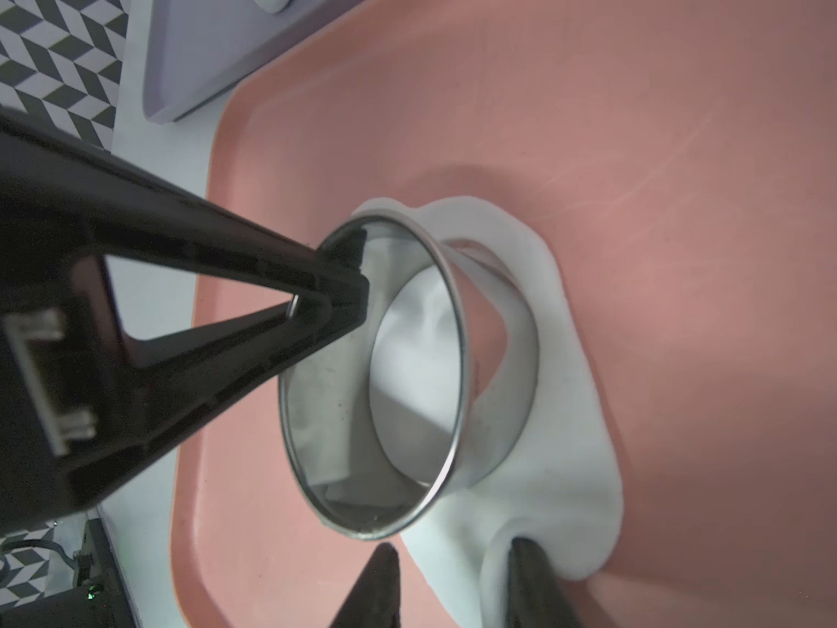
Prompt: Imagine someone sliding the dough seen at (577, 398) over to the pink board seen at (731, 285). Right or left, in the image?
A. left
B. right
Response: B.

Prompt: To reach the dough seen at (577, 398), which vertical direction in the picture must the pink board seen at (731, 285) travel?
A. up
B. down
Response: B.

